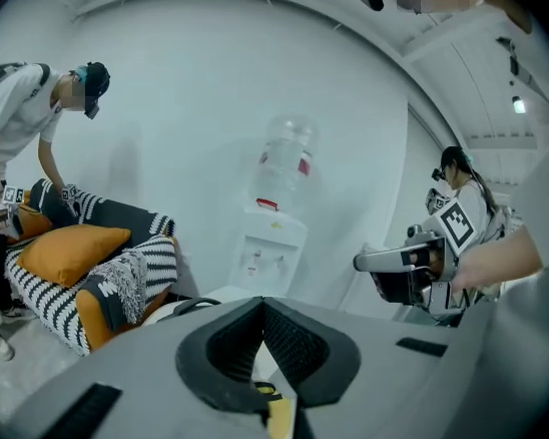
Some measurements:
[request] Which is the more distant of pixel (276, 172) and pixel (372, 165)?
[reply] pixel (372, 165)
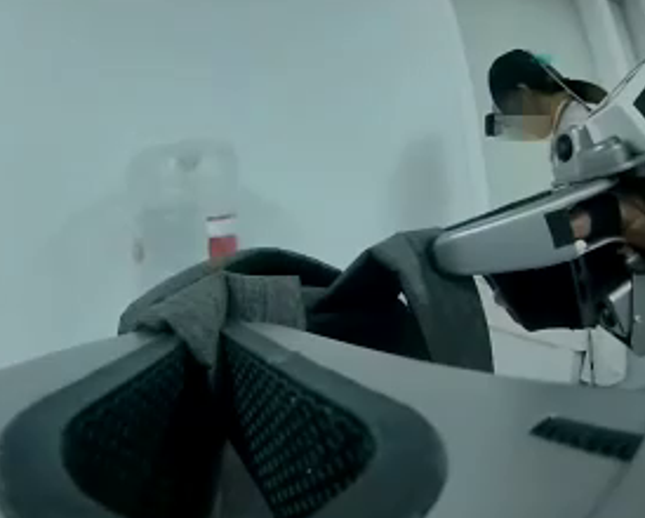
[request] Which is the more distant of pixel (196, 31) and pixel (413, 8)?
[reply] pixel (413, 8)
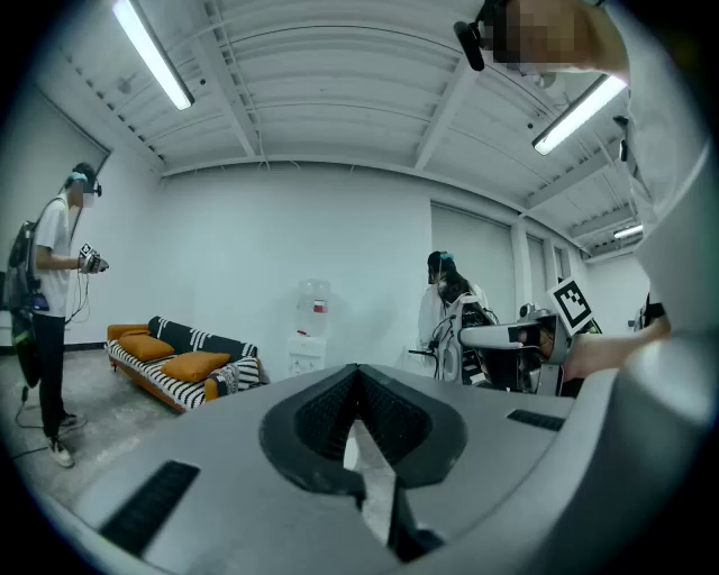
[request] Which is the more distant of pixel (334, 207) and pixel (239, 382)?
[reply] pixel (334, 207)
